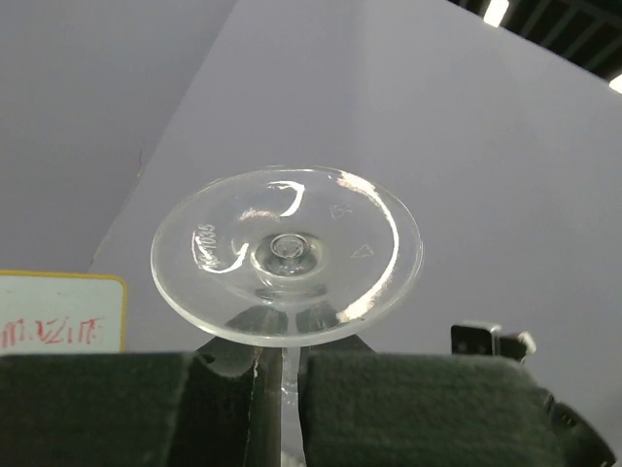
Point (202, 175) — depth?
Around 77.5 centimetres.

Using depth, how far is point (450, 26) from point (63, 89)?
Around 62.2 centimetres.

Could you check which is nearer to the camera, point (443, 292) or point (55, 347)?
Point (55, 347).

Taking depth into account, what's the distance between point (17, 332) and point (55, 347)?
Around 5.8 centimetres.

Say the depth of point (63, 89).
Around 56.1 centimetres.

